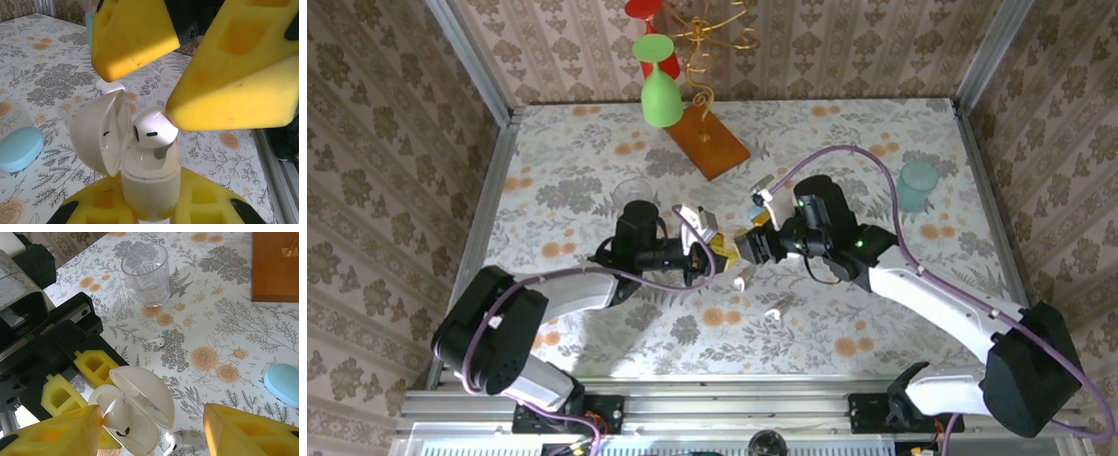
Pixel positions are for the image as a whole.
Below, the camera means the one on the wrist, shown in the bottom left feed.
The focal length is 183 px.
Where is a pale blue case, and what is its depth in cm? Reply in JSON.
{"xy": [284, 383], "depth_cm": 22.2}
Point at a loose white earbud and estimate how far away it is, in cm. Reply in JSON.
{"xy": [173, 441], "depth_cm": 23.1}
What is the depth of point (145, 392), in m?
0.10
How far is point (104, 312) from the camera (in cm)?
40.0
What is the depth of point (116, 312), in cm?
39.0
